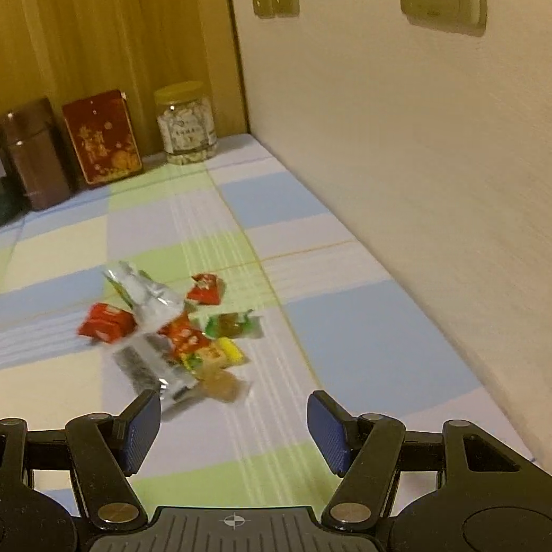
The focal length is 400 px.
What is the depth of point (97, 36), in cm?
57.5
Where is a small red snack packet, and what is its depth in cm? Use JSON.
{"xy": [106, 322], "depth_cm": 36.3}
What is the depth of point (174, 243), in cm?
49.1
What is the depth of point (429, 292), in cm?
32.7
